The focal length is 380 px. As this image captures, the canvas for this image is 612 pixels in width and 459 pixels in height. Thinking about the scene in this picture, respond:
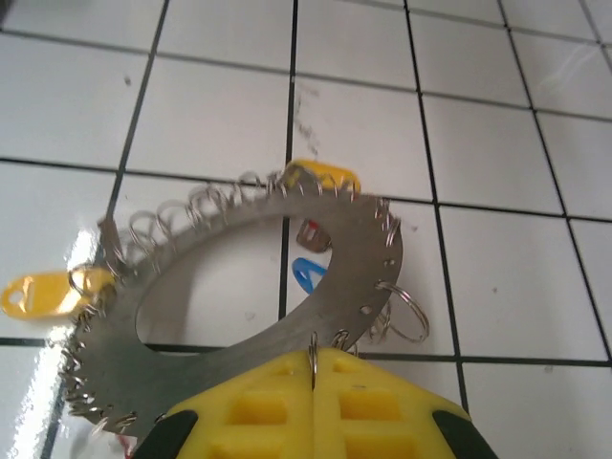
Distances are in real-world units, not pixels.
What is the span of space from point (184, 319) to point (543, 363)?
20.5cm

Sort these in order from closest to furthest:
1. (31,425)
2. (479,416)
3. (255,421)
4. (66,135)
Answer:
(255,421) → (31,425) → (479,416) → (66,135)

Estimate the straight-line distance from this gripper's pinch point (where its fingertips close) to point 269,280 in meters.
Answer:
0.12

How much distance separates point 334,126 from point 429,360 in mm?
163

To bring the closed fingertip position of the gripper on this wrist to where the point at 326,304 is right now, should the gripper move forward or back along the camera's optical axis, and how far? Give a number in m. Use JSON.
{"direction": "forward", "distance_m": 0.065}

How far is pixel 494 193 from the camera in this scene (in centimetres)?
26.4

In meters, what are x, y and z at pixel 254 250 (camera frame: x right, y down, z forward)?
(-0.029, 0.009, 0.217)

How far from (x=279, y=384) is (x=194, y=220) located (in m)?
0.16

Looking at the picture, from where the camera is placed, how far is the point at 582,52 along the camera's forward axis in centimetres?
35.5

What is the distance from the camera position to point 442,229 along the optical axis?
0.24m

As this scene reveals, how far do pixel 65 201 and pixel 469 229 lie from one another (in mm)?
245

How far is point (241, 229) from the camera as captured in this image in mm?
220

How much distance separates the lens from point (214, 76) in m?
0.27

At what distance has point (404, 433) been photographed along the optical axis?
0.06m

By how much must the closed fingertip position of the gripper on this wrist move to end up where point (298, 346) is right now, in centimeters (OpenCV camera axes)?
(-0.5, 1.0, 5.4)

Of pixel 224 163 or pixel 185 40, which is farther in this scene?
pixel 185 40

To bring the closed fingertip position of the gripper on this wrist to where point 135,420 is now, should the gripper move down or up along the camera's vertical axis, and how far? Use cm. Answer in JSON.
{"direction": "down", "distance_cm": 4.3}

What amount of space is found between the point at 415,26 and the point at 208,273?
0.28 metres

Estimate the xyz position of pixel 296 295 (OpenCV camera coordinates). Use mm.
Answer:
(-5, 35, 210)

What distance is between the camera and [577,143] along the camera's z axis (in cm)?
30.0

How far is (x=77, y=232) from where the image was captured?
0.20 m

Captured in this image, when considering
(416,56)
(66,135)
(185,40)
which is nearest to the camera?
(66,135)

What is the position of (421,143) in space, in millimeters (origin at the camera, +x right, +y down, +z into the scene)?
(83, -65, 272)

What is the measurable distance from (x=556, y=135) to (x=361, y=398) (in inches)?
12.51

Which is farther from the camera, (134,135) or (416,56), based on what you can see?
(416,56)

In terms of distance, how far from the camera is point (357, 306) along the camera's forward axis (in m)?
0.15

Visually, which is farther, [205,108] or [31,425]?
[205,108]
